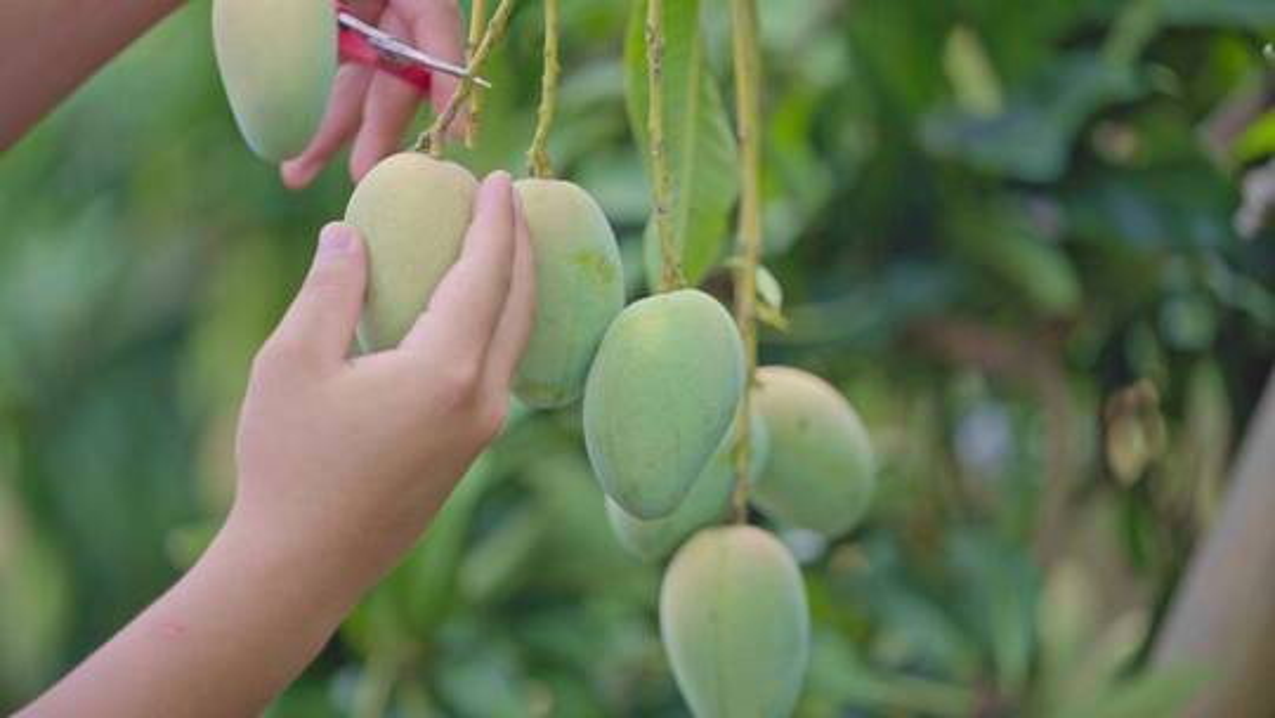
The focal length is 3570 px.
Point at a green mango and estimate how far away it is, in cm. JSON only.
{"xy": [662, 397], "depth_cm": 157.6}
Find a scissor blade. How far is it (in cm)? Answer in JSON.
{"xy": [404, 50], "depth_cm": 162.9}
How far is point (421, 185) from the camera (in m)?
1.532
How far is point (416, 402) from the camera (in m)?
1.525
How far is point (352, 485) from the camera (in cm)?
155.9
